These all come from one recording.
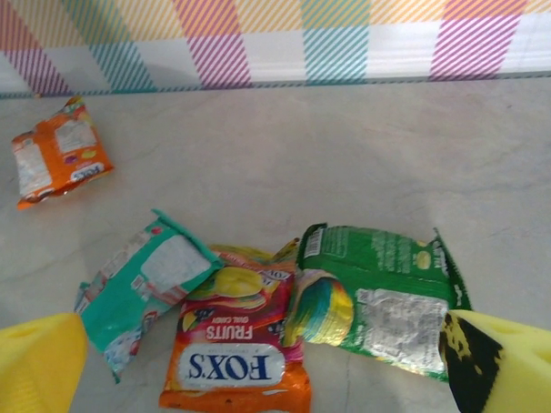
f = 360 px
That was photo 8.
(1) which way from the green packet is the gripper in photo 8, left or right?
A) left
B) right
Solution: A
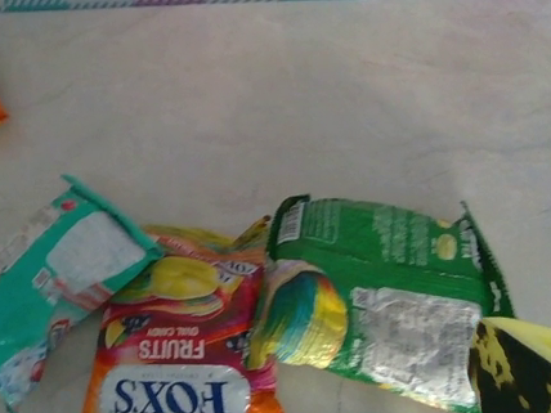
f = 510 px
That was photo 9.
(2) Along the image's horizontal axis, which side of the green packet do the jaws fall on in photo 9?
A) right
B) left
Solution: B
